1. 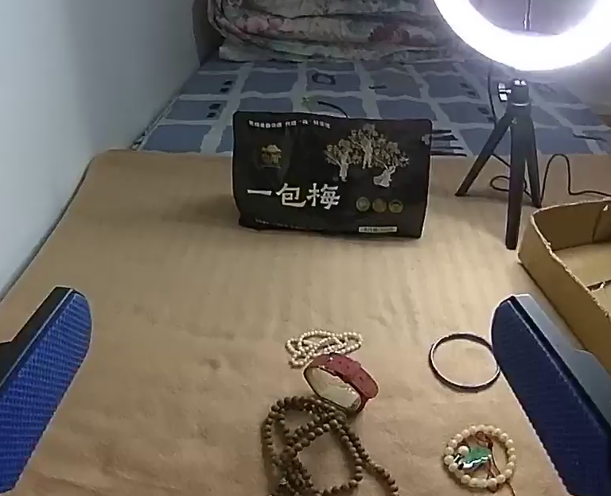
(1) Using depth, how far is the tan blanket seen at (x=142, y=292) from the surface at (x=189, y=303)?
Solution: 0.057 metres
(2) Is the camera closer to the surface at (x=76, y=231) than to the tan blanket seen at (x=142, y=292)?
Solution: No
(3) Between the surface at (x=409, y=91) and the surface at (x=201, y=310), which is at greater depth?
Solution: The surface at (x=409, y=91)
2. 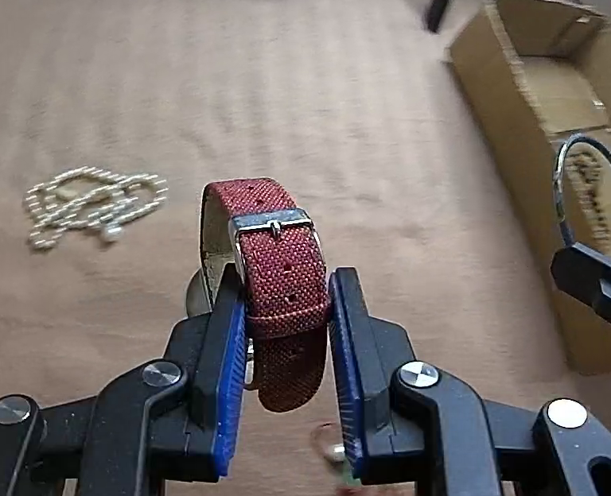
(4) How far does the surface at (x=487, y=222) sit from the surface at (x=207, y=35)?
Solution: 0.216 metres
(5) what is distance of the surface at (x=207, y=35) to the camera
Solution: 0.285 metres
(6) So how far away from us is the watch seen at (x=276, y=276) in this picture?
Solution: 0.109 metres
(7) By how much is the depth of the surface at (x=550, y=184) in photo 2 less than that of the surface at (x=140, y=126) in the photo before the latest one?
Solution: 0.652 metres
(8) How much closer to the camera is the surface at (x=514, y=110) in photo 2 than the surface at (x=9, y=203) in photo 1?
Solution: 0.238 metres
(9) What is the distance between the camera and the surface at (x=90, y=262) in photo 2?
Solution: 0.223 metres
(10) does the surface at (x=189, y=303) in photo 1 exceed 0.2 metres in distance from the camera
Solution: Yes
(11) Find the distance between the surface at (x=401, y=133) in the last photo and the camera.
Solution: 0.303 metres
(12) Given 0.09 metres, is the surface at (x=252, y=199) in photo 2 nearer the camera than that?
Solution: No
